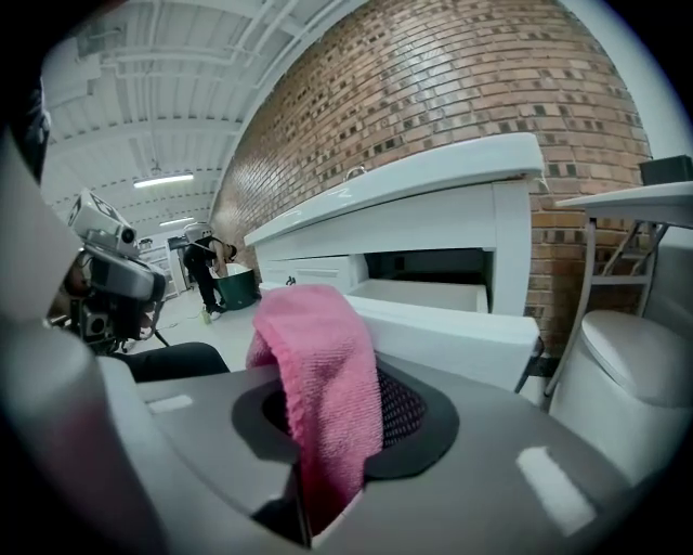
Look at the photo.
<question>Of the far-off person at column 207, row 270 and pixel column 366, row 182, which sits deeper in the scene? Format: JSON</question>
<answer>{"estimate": "far-off person at column 207, row 270"}</answer>
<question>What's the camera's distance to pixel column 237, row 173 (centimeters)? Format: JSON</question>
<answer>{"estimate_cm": 209.5}</answer>
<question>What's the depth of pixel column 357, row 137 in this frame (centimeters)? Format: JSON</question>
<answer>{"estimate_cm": 73.9}</answer>
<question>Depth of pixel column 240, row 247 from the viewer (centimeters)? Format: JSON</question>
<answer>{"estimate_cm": 265.6}</answer>
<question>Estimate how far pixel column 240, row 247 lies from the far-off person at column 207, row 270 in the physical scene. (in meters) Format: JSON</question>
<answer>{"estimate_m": 1.004}</answer>
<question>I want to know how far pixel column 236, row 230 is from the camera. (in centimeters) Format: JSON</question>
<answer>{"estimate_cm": 263.2}</answer>
